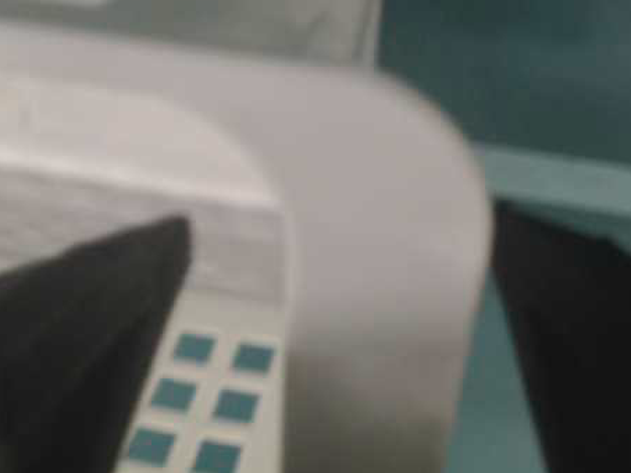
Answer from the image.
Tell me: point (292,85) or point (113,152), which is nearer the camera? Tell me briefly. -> Point (292,85), it seems.
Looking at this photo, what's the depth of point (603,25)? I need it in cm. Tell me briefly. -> Its depth is about 17.6 cm.
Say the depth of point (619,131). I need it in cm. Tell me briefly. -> Somewhere near 18.6 cm.
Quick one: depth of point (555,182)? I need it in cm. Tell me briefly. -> Depth: 19.6 cm.
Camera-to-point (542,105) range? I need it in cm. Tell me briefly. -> Point (542,105) sits about 18.7 cm away.
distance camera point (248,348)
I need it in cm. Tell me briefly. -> 22.0 cm or so.
